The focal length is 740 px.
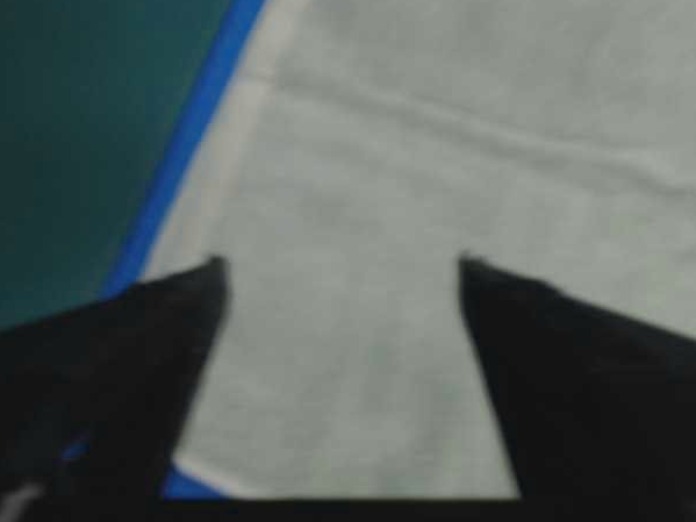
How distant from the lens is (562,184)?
325mm

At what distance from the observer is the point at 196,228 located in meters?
0.35

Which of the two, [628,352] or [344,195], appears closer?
[628,352]

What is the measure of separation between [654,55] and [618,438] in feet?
0.93

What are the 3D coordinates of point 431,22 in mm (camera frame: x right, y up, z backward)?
(40, 113, -348)

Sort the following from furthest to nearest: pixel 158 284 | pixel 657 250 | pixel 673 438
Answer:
pixel 657 250 > pixel 158 284 > pixel 673 438

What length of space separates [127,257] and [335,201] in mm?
104

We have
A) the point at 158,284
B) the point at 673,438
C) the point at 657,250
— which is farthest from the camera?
the point at 657,250

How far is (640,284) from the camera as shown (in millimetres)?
315

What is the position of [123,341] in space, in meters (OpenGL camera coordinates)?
(-0.033, -0.012, -0.109)

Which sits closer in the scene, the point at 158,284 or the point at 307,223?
the point at 158,284

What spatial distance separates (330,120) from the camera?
13.74 inches

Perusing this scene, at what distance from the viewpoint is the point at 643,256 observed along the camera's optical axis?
317 millimetres

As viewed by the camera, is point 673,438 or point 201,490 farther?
point 201,490

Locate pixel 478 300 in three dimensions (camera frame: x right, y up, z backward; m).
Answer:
(0.026, -0.008, -0.150)

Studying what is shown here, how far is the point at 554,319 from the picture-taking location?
0.383ft

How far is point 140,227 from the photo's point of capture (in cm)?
35.2

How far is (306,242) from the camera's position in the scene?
34.4 centimetres

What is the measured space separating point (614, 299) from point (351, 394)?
0.12 metres

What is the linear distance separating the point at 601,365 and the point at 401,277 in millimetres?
236

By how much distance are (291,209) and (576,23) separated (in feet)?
0.51

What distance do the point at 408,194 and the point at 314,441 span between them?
0.12 metres

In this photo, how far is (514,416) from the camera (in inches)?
5.26
